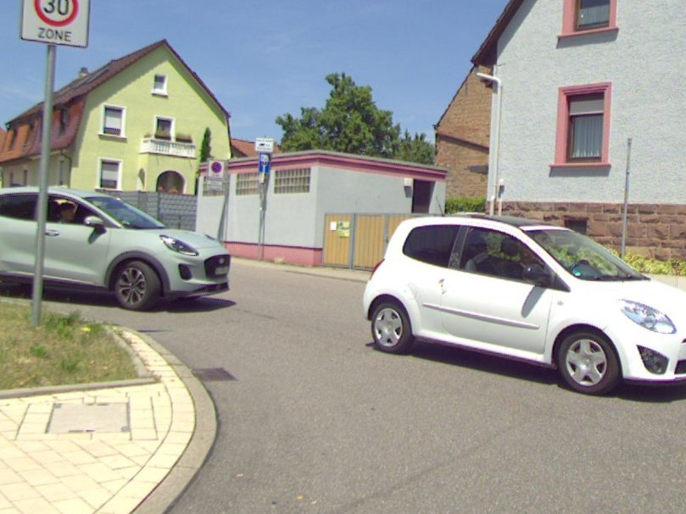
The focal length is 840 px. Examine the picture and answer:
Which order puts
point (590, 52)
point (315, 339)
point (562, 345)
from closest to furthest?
point (562, 345) < point (315, 339) < point (590, 52)

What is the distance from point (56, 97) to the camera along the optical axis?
2081 inches

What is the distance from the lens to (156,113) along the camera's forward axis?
48.1m

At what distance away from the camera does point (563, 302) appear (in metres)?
7.40

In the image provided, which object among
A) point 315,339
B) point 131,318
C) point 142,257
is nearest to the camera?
point 315,339

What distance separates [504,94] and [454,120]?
50.2ft

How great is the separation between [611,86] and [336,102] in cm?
3379

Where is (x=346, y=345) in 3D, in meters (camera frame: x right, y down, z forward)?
(0.05, 0.93, 9.20)

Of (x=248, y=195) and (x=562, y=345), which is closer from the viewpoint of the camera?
(x=562, y=345)

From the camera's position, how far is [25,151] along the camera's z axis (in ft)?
173

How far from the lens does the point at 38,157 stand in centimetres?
5124

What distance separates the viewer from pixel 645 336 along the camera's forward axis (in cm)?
695

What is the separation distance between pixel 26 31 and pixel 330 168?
56.6ft

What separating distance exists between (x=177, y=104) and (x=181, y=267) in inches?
1541

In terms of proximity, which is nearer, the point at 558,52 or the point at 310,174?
the point at 558,52

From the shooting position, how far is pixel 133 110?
47.4m

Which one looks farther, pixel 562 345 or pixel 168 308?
pixel 168 308

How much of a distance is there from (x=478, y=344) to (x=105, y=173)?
41.6 metres

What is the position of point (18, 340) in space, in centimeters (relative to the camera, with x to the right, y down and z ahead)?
(-280, 69, 751)

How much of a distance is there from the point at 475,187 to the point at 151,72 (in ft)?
73.9

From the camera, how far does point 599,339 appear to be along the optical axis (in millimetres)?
7148

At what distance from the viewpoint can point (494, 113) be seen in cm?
1986

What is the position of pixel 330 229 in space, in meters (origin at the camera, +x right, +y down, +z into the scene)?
(-0.35, -0.77, 24.49)
